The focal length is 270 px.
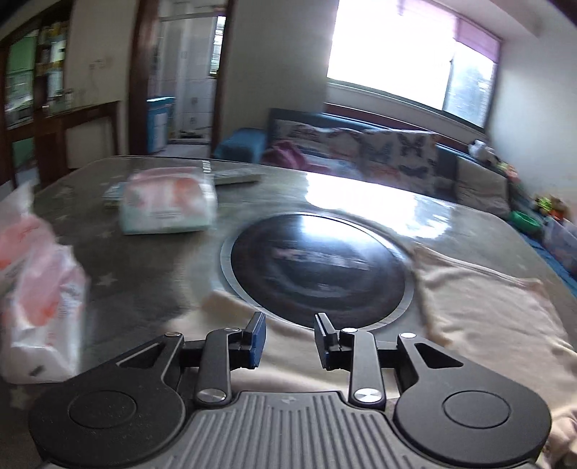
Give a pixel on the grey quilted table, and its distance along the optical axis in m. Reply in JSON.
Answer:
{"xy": [144, 263], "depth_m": 0.275}

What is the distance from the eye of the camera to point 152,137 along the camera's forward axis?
254.8 centimetres

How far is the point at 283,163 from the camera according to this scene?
4.725 feet

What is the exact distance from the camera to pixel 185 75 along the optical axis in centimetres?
316.6

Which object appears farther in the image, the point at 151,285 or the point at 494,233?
the point at 494,233

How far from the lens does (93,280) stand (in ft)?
0.773

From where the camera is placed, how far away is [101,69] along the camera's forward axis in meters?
1.443

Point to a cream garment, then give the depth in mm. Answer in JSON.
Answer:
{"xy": [498, 310], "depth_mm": 278}

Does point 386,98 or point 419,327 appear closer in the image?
point 419,327

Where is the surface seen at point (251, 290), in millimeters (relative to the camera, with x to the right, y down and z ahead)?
(-39, 37, 272)

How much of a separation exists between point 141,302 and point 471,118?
11.474 feet

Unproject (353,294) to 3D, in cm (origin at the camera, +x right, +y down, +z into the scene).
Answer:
(6.9, 4.4, 28.7)

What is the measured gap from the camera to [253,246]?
335mm

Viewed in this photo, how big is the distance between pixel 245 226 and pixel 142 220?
143 millimetres

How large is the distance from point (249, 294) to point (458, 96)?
3.303m

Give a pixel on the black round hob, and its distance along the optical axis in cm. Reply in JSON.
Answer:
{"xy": [317, 267], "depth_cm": 31.9}

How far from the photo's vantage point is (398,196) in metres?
0.578

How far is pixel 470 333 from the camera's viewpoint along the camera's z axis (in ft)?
0.792

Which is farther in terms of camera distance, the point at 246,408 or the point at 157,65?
the point at 157,65

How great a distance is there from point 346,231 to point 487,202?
2.077 meters
